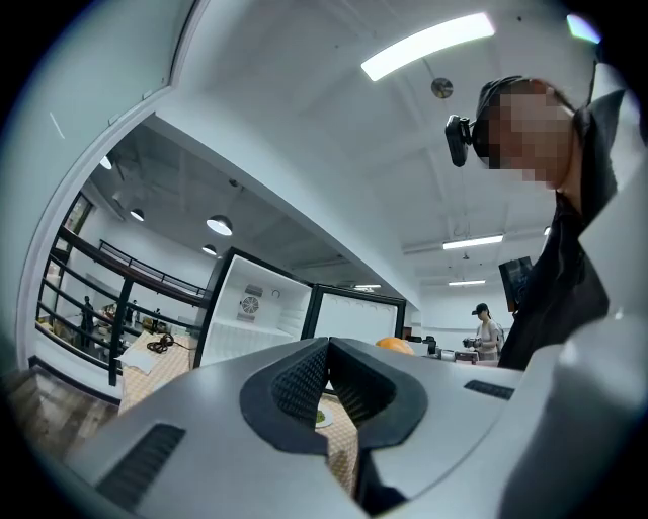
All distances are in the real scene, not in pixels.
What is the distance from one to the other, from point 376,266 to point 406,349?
8.961 ft

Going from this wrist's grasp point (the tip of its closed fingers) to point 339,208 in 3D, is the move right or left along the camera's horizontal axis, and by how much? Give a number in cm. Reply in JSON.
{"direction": "right", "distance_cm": 21.2}

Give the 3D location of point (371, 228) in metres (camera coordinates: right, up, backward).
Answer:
(0.908, 0.651, -2.942)

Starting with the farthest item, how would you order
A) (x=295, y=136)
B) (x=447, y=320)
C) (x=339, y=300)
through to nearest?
(x=447, y=320), (x=295, y=136), (x=339, y=300)

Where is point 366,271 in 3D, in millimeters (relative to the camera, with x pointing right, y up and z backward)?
(777, -192, -2874)

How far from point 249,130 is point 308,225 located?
1.356 m

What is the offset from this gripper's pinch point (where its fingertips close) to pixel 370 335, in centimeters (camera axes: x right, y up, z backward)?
(18.4, -26.6, -50.0)

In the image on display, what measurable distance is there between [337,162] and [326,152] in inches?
10.55

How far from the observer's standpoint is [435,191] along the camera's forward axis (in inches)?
96.77

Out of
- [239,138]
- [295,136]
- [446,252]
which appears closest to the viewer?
[239,138]

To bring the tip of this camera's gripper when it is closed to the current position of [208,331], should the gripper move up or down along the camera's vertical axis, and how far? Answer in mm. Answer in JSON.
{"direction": "down", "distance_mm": 177}

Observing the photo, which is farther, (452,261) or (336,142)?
(452,261)

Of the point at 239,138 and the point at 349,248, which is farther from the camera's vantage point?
the point at 349,248

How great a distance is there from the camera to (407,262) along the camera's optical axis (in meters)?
4.390

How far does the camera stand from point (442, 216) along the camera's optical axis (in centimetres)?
289.8

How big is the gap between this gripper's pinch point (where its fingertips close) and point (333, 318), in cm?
57.8

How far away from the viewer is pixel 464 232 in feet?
9.994

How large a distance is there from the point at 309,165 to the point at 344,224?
1.010m

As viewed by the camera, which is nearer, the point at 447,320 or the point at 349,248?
the point at 349,248

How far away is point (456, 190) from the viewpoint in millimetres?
2263

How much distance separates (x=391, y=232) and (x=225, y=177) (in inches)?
158.69

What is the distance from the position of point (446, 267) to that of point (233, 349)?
18.939 feet

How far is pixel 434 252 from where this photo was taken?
3.868 meters

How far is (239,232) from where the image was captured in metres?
4.485

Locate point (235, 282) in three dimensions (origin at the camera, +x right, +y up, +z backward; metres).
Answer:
(-0.433, -0.102, -0.671)

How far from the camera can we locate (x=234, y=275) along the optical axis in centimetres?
66.7

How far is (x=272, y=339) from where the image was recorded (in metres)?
0.740
